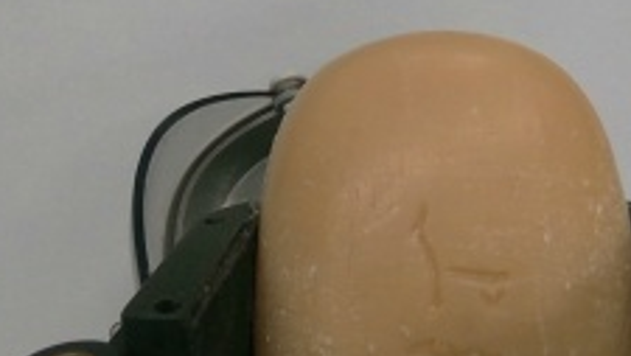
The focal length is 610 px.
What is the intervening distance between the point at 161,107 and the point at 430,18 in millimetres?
97

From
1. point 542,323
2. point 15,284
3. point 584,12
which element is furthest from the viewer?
point 584,12

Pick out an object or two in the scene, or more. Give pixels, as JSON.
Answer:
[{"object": "small dish", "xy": [206, 163]}]

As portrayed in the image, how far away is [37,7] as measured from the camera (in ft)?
0.76

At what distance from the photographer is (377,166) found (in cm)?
7.8

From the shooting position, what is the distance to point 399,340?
0.07m

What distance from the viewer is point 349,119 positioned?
0.08 m

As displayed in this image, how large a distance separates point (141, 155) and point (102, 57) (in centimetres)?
4.4

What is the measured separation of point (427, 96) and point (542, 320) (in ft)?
0.11

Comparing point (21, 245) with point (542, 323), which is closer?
point (542, 323)

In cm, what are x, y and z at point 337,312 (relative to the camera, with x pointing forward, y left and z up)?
(7.4, -0.3, -1.7)

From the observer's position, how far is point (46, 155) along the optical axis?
0.665 feet

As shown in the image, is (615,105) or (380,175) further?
(615,105)

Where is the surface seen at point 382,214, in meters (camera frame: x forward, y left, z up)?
(0.076, -0.009, -0.005)

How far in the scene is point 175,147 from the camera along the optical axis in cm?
19.7

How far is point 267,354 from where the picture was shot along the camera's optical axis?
0.263 ft

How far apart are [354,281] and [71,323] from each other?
129 mm

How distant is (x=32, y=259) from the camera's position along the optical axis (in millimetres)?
187
